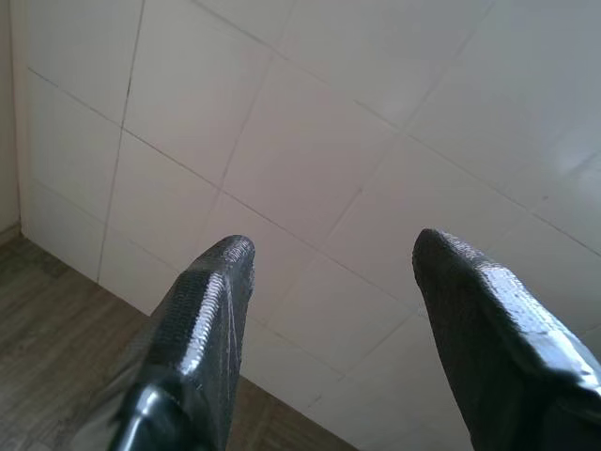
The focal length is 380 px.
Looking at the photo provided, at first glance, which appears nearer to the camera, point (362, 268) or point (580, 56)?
point (580, 56)

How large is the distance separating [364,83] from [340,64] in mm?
37

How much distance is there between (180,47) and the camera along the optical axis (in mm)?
524

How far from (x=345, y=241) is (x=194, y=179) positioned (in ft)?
0.90

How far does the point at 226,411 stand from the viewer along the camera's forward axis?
72mm

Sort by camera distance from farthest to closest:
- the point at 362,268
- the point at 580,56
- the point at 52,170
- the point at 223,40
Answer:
the point at 52,170
the point at 362,268
the point at 223,40
the point at 580,56

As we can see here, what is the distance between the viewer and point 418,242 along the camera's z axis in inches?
4.03

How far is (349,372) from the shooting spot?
78.3cm

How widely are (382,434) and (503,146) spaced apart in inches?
27.99

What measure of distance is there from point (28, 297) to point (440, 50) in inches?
37.04

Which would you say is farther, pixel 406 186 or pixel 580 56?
pixel 406 186

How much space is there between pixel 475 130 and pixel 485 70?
0.07 meters

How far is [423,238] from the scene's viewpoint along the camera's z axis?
0.10m

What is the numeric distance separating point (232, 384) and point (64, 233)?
0.97m

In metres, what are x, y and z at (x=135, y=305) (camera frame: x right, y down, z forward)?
(-0.406, 0.212, 0.930)

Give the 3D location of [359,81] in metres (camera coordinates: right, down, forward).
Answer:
(0.071, -0.168, 0.462)

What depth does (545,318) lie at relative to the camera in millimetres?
61

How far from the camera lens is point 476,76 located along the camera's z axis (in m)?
0.42

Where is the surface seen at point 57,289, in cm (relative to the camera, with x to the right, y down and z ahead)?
(-55.9, 16.2, 87.0)

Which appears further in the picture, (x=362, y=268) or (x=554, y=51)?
(x=362, y=268)

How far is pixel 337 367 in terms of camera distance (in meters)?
0.79

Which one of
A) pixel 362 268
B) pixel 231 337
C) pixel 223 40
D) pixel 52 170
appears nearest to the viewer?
pixel 231 337

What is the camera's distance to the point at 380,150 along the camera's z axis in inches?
19.68
